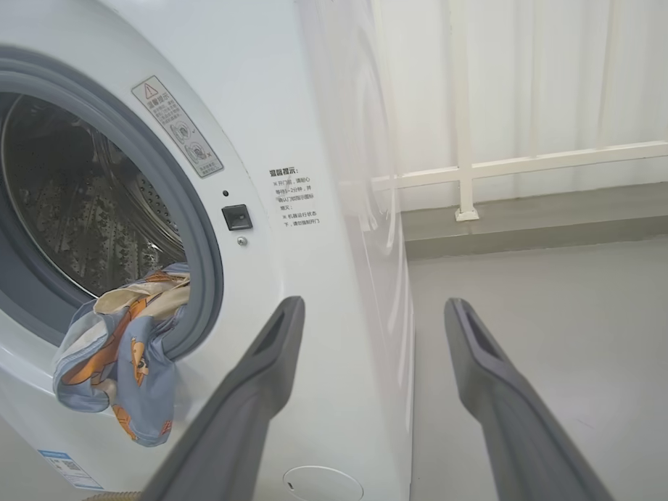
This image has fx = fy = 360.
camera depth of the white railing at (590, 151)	0.78 metres.
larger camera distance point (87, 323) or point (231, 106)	Point (87, 323).
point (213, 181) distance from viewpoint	0.28 metres.
